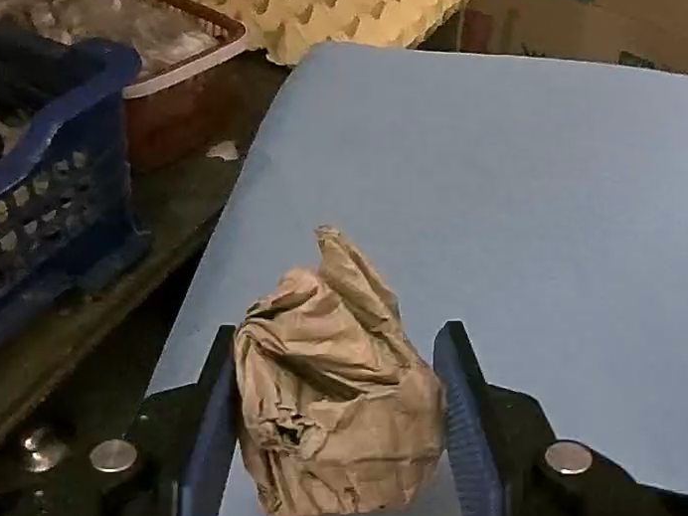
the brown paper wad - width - 3.3 centimeters
